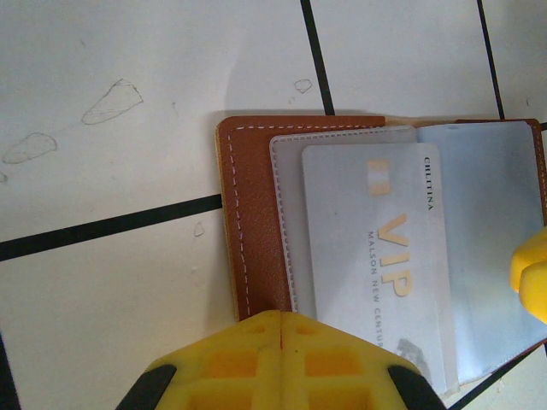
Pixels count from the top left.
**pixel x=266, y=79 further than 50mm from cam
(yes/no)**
yes

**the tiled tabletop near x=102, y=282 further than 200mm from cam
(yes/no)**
no

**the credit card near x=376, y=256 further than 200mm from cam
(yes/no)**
no

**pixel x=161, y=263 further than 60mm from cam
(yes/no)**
yes

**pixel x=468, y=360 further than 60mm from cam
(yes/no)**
yes

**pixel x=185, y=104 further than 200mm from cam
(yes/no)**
no

